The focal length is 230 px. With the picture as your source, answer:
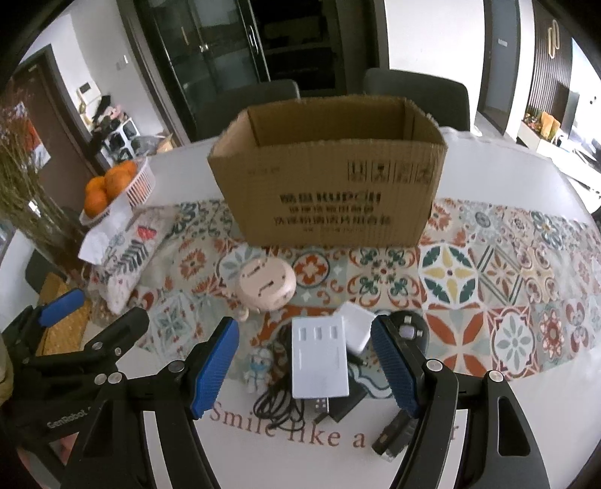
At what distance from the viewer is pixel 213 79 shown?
112.9 cm

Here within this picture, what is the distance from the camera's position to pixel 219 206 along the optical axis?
0.393 m

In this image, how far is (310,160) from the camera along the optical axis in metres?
0.191

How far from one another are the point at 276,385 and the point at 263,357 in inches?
1.26

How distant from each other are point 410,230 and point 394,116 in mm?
162

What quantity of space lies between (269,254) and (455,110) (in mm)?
735

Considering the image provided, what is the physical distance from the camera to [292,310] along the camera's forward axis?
26.4 cm

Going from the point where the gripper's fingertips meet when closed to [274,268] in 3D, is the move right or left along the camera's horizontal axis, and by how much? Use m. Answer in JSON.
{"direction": "left", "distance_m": 0.035}

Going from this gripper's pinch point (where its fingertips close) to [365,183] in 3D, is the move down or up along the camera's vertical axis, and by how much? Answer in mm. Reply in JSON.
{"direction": "up", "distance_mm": 107}

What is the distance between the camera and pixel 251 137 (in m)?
0.299

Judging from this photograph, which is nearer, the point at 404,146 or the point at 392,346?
the point at 392,346

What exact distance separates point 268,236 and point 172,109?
172.5 cm

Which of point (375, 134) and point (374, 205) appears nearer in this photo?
point (374, 205)

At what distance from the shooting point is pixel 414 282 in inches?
10.08

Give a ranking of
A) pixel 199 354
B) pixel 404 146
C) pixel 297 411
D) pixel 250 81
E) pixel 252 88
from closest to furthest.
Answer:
pixel 199 354
pixel 404 146
pixel 297 411
pixel 252 88
pixel 250 81

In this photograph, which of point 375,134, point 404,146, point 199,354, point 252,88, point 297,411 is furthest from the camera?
point 252,88

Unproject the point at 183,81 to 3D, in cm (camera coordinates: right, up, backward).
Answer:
(-85.4, 125.7, -111.3)

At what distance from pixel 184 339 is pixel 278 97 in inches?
24.39

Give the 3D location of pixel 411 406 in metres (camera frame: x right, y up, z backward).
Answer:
(0.037, -0.051, -0.062)

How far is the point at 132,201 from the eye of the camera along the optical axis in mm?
419

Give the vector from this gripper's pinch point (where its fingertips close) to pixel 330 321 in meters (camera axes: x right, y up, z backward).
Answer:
(0.023, -0.020, -0.075)

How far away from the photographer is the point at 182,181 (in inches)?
18.85

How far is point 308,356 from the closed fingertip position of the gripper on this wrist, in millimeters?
76

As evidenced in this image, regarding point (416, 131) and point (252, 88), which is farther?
point (252, 88)

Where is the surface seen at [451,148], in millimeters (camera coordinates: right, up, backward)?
(332, 250, -399)

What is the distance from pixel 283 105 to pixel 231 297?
26.8cm

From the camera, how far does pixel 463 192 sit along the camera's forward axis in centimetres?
32.4
